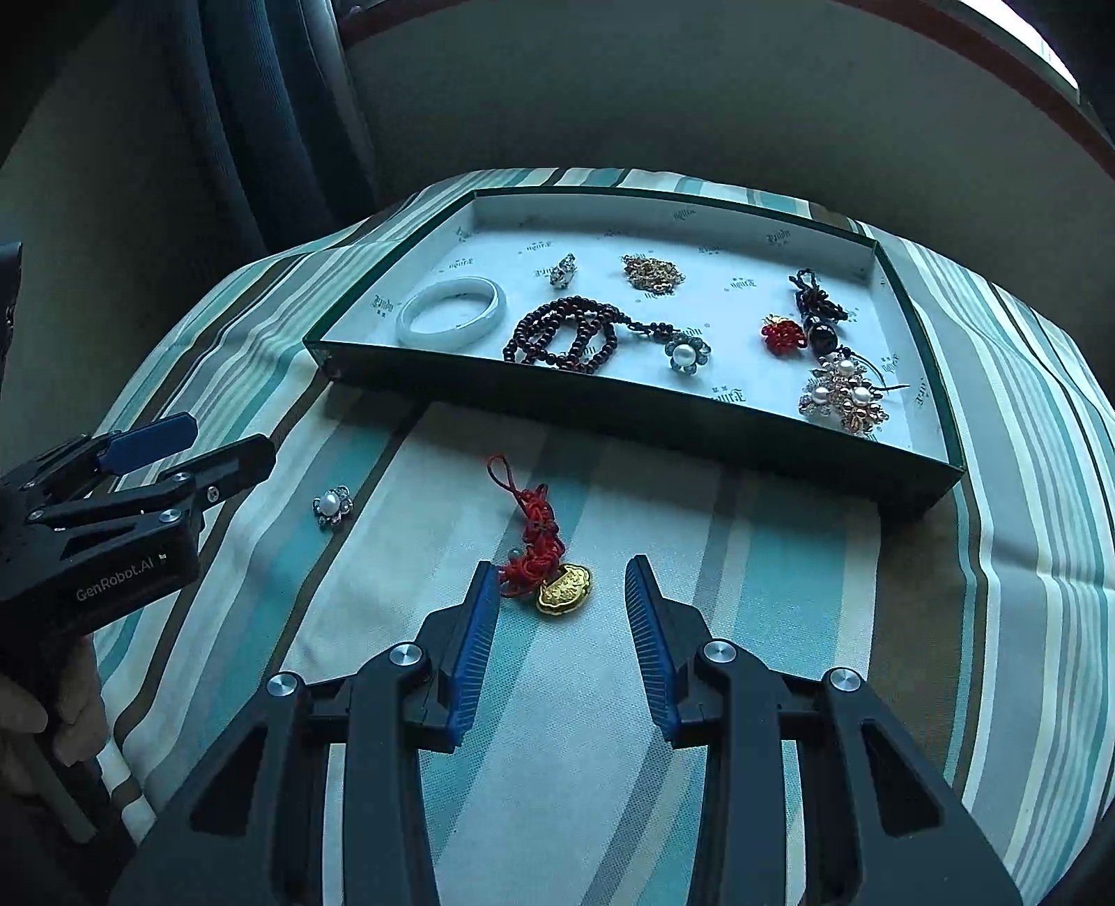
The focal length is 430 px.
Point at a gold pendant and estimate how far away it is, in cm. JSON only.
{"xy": [559, 596], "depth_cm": 14.1}
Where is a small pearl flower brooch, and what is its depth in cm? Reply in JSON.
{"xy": [331, 507], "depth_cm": 17.2}
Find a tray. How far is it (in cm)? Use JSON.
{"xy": [737, 413], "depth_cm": 14.1}
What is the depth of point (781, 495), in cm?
15.7
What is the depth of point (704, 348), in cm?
19.7
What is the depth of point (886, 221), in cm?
48.1
